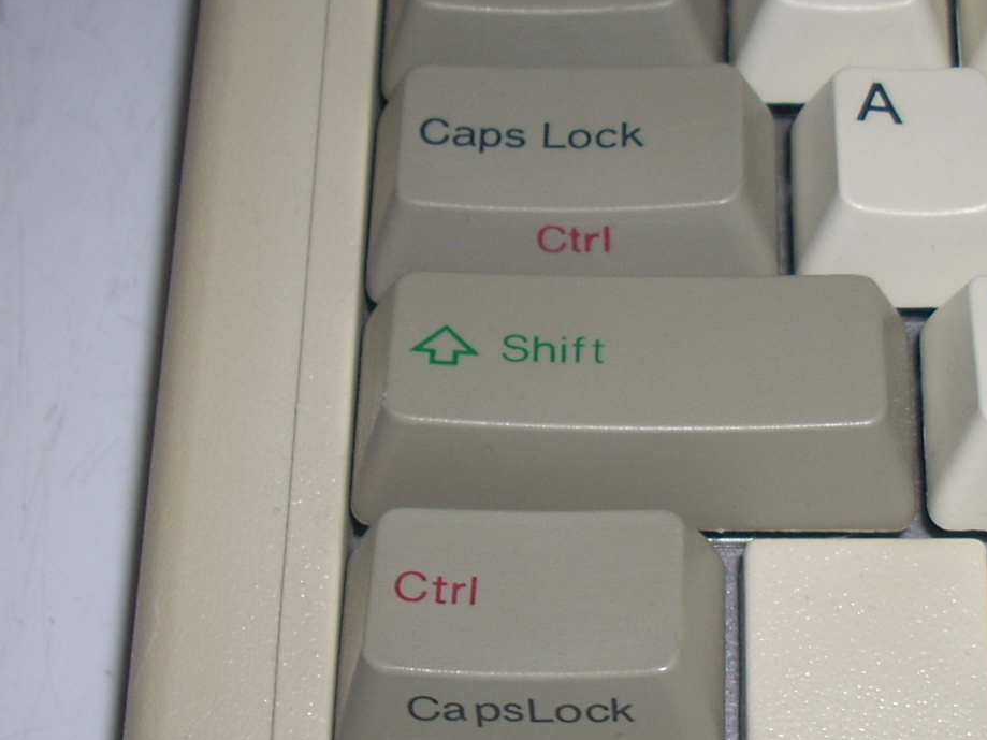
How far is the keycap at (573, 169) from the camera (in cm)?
18.3
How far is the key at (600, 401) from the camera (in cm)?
17.6
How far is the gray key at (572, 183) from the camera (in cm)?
18.3
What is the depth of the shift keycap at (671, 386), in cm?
17.6
